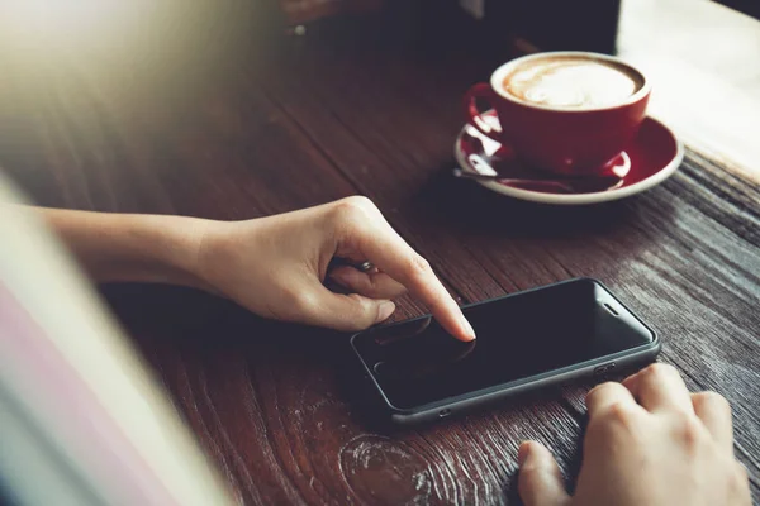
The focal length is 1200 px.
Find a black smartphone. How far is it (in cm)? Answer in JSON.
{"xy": [500, 349], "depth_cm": 58.1}
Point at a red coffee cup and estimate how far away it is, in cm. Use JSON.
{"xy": [560, 123], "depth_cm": 68.7}
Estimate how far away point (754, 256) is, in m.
0.643
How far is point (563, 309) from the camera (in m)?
0.607
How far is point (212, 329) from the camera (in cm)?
62.0
